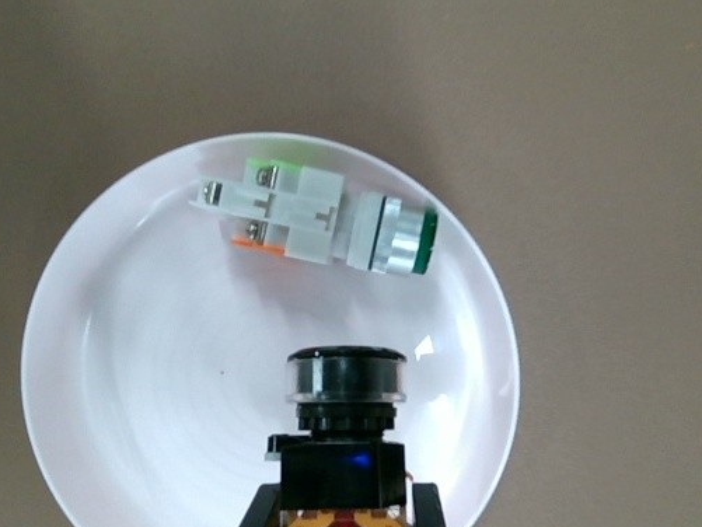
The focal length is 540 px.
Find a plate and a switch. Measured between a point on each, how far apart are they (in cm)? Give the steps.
Plate: at (128, 383), depth ~ 21.3 cm
Switch: at (346, 488), depth ~ 14.3 cm
Gap in the image plane ~ 9.3 cm
Depth gap = 21.3 - 14.3 = 7.0 cm
Straight-line distance = sqrt(gap in the image plane**2 + depth gap**2) = sqrt(9.3**2 + 7.0**2) = 11.6 cm
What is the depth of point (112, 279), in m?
0.207
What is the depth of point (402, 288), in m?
0.209
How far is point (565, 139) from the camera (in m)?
0.210
